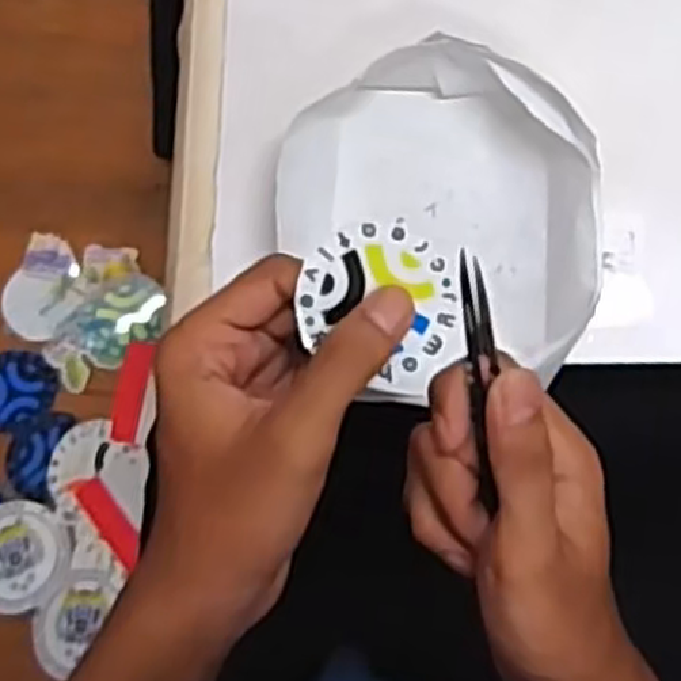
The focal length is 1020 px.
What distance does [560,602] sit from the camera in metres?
0.363

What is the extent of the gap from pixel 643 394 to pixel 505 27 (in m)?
0.262

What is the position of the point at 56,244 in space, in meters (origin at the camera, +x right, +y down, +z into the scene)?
(-0.200, -0.072, 0.758)

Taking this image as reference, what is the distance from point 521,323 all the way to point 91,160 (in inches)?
15.02

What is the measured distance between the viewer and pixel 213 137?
1.925 ft

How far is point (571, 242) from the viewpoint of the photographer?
0.511 m

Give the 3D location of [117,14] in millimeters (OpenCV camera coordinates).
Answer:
(-175, -257, 799)

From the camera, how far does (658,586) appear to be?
690 millimetres

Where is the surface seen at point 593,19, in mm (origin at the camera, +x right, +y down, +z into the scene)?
(148, -188, 567)

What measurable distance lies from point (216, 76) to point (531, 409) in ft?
1.061

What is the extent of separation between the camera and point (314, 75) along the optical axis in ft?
1.919

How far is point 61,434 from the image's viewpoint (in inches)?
29.01

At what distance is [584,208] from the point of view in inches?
19.87

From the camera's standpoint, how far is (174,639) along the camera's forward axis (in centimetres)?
36.8

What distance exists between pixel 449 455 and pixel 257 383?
8.0cm

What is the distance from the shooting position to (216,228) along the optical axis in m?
0.579

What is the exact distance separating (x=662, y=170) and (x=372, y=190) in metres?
0.163
